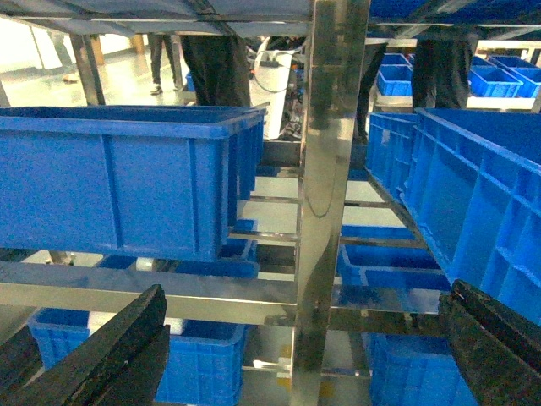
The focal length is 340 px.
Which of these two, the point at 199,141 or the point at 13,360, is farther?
the point at 13,360

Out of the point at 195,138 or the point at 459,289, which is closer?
the point at 459,289

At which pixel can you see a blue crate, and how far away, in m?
[128,178], 0.412 m

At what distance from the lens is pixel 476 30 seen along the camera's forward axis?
2.679ft

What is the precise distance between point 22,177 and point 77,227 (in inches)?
3.44

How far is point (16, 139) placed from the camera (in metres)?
0.403

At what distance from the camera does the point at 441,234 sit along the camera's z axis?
1.543ft

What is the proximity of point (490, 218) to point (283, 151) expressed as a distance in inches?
31.63

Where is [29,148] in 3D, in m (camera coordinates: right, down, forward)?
(-0.301, -0.077, 0.406)

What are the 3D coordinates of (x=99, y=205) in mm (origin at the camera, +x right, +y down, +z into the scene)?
(-226, -9, 427)

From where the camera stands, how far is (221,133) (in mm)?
383

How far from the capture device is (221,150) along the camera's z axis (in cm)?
42.2

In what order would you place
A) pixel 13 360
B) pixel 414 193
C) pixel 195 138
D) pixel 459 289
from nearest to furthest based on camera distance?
pixel 459 289, pixel 195 138, pixel 414 193, pixel 13 360

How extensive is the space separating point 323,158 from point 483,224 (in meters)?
0.185

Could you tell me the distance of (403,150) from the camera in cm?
69.1

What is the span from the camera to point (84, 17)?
740 mm

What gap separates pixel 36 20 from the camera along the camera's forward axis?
794mm

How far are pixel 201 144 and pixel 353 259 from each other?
2.595 ft
